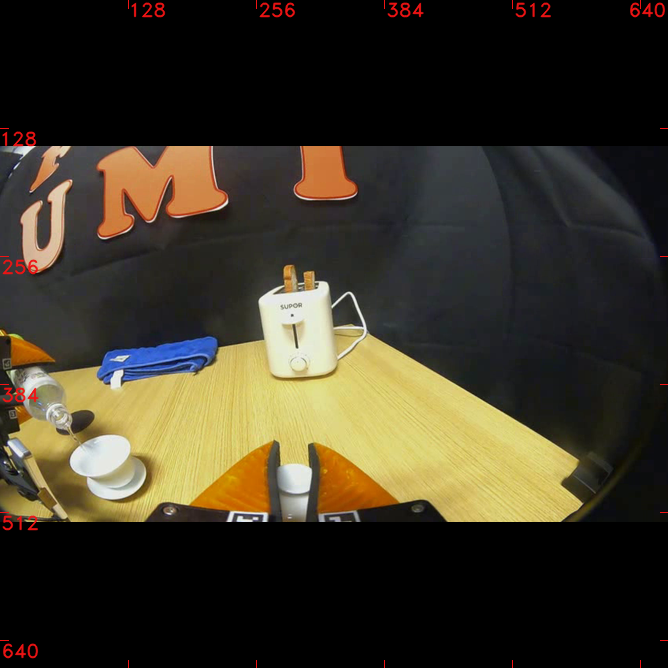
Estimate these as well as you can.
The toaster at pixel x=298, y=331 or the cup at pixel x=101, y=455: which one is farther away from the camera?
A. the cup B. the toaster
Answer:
B
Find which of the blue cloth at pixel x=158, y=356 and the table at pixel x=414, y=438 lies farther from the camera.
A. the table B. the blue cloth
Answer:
B
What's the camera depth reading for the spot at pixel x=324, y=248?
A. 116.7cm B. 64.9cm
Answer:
B
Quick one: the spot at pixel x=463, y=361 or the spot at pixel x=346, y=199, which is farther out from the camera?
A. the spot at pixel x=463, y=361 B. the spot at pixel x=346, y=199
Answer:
A
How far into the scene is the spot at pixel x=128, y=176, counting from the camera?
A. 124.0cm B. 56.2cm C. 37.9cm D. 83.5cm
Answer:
C
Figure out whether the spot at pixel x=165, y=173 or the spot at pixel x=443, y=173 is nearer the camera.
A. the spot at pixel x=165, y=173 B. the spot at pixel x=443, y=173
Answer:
A
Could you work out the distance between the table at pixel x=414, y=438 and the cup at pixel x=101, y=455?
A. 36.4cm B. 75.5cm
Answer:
A
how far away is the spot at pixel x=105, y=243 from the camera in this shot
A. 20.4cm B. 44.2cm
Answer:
B
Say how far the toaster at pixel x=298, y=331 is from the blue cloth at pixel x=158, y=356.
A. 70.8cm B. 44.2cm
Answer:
B
